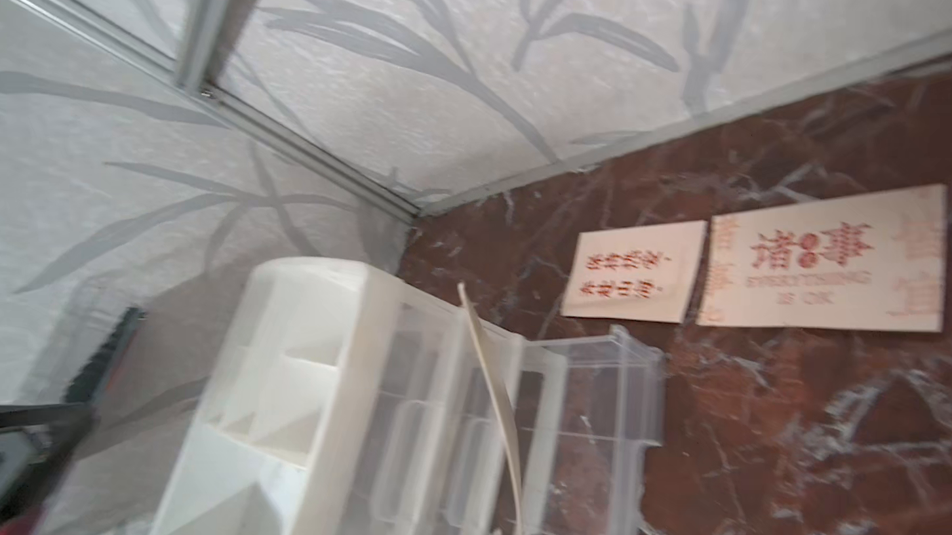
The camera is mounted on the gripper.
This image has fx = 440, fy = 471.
The card at 839,262 width? No need to be exact.

9 cm.

Find the depth of the card at 839,262. No need to be exact.

31 cm.

What distance separates the card at 839,262 from the organizer at 328,516? No need to be exact.

38 cm.

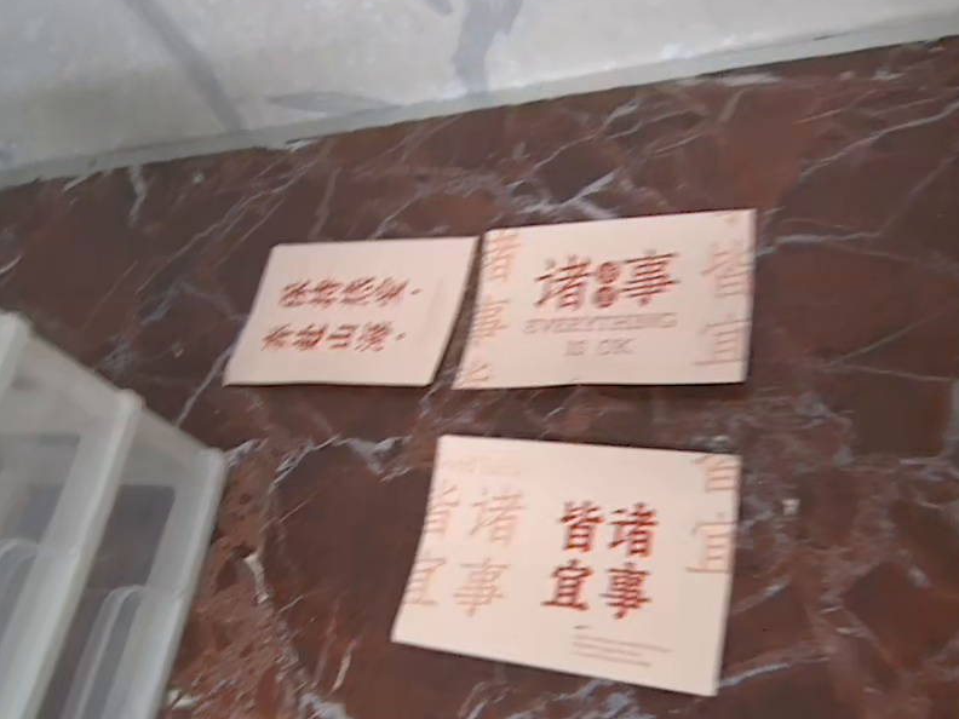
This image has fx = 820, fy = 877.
Find the depth of the card at 579,545. No need to be exact.

36 cm.

